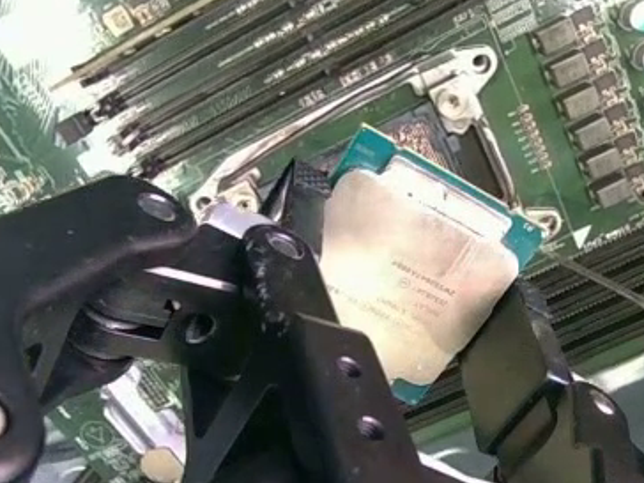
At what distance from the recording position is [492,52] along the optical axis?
0.205 m

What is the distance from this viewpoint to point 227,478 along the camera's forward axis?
0.074 m

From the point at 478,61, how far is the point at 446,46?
0.035ft

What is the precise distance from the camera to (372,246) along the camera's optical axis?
14.0 cm

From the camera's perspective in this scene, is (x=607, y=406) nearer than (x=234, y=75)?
Yes

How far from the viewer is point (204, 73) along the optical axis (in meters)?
0.208

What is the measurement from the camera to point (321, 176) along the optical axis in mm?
145

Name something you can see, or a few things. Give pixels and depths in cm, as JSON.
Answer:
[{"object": "cpu", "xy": [420, 273], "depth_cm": 14.1}]

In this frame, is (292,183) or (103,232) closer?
(103,232)

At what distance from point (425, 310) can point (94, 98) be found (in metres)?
0.121

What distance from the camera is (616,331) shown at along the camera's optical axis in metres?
0.239

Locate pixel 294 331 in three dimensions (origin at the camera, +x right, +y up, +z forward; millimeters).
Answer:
(-3, -12, 91)

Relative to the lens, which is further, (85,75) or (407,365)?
(85,75)

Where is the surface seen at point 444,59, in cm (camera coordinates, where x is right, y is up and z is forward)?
(3.6, 5.3, 20.6)

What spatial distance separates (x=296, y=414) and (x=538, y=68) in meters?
0.160

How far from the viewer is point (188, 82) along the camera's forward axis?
20.9cm

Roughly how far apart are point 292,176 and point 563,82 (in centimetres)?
10.1

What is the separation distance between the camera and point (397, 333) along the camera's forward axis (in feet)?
0.486
